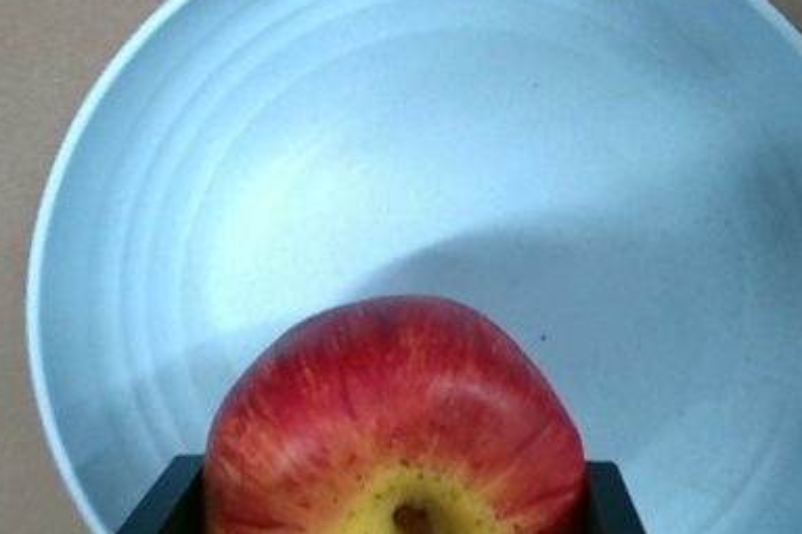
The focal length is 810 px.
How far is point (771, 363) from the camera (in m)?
0.20
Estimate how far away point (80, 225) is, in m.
0.19
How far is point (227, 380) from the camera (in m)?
0.21
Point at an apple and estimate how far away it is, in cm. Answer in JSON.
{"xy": [394, 499], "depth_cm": 13.1}
